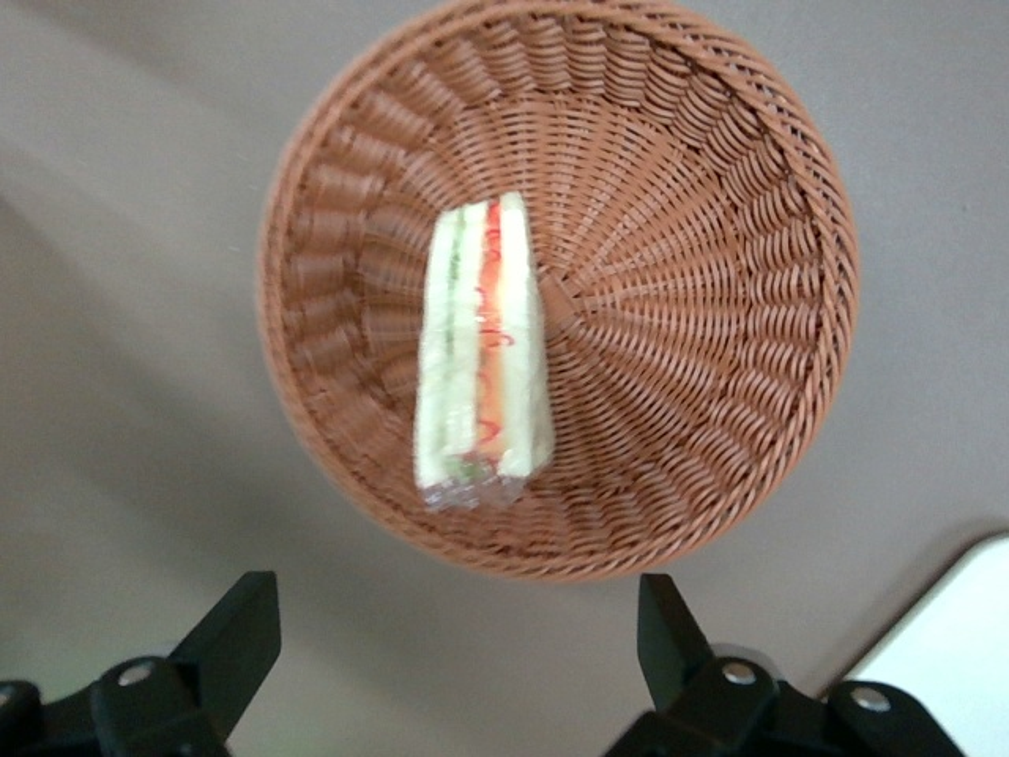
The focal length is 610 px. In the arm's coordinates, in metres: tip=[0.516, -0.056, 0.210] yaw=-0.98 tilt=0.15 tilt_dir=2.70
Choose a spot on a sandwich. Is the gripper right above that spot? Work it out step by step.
Sandwich: pixel (481, 357)
Going straight down, the gripper lands at: (505, 463)
Gap right in the image ≈ -0.014 m
Gap up in the image ≈ 0.038 m
Image right, in the arm's axes = (cos(yaw), sin(yaw)) = (cos(-0.98), sin(-0.98)) = (0.557, -0.830)
Image up, in the arm's axes = (-sin(yaw), cos(yaw)) = (0.830, 0.557)
Move = gap right × image right + gap up × image up = -0.014 × (0.557, -0.830) + 0.038 × (0.830, 0.557) = (0.024, 0.033) m
Target = tip + move = (0.516, -0.056) + (0.024, 0.033) = (0.540, -0.023) m
Length of the move = √(0.024² + 0.033²) = 0.041 m
Lined up (within 0.02 m)? 0.041 ≥ 0.02, so no
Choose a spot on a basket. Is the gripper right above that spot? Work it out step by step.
Basket: pixel (694, 317)
Going straight down, the gripper lands at: (505, 463)
Gap right in the image ≈ 0.089 m
Gap up in the image ≈ 0.045 m
Image right, in the arm's axes = (cos(yaw), sin(yaw)) = (cos(-0.98), sin(-0.98)) = (0.557, -0.830)
Image up, in the arm's axes = (-sin(yaw), cos(yaw)) = (0.830, 0.557)
Move = gap right × image right + gap up × image up = 0.089 × (0.557, -0.830) + 0.045 × (0.830, 0.557) = (0.087, -0.049) m
Target = tip + move = (0.516, -0.056) + (0.087, -0.049) = (0.603, -0.105) m
Length of the move = √(0.087² + (-0.049)²) = 0.100 m
Lined up (within 0.02 m)? 0.100 ≥ 0.02, so no
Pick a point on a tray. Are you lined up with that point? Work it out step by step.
Tray: pixel (960, 647)
Going straight down, the gripper lands at: (505, 463)
Gap right in the image ≈ 0.263 m
Gap up in the image ≈ -0.159 m
Image right, in the arm's axes = (cos(yaw), sin(yaw)) = (cos(-0.98), sin(-0.98)) = (0.557, -0.830)
Image up, in the arm's axes = (-sin(yaw), cos(yaw)) = (0.830, 0.557)
Move = gap right × image right + gap up × image up = 0.263 × (0.557, -0.830) + (-0.159) × (0.830, 0.557) = (0.015, -0.307) m
Target = tip + move = (0.516, -0.056) + (0.015, -0.307) = (0.531, -0.363) m
Length of the move = √(0.015² + (-0.307)²) = 0.307 m
Lined up (within 0.02 m)? 0.307 ≥ 0.02, so no
